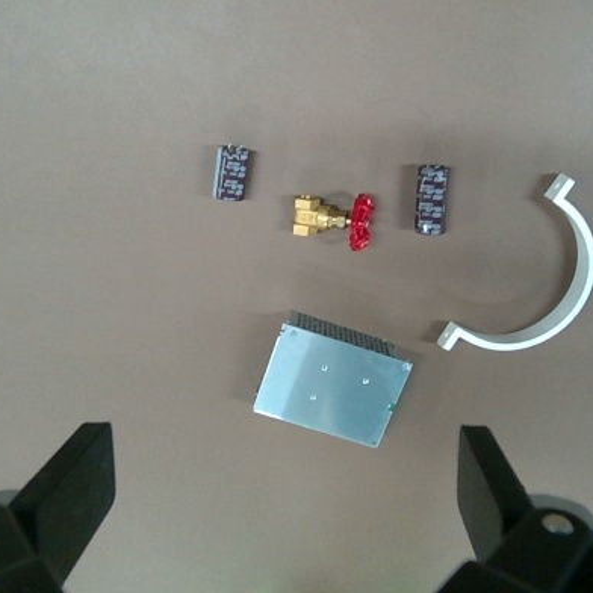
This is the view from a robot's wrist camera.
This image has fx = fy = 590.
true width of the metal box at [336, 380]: 129mm
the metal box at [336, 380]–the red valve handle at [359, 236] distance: 144mm
